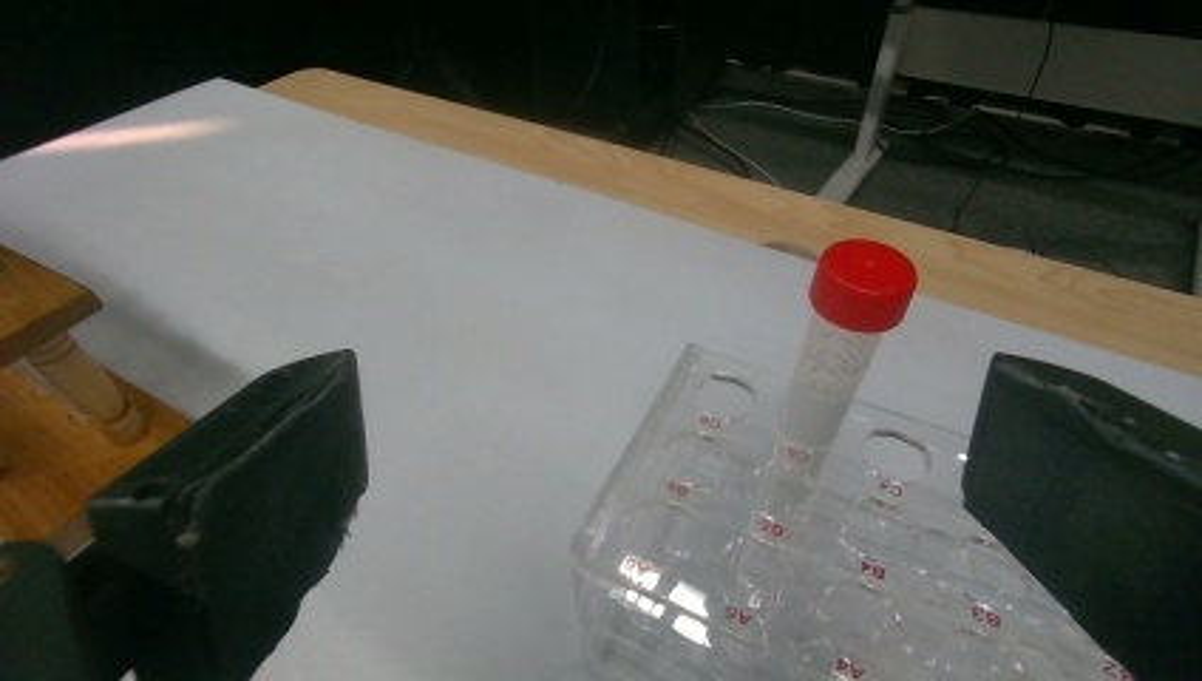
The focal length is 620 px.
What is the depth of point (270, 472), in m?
0.062
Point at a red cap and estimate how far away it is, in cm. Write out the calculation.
Location: (866, 276)
Edge pixels: (818, 271), (907, 300)
Size in pixels = √((907 - 818)² + (300 - 271)²) = 94 px
Actual size ≈ 1.9 cm
Depth = focal length × actual size / size in pixels = 620 × 1.9 / 94 = 12.5 cm
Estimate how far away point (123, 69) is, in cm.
107.0
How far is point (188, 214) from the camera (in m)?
0.404
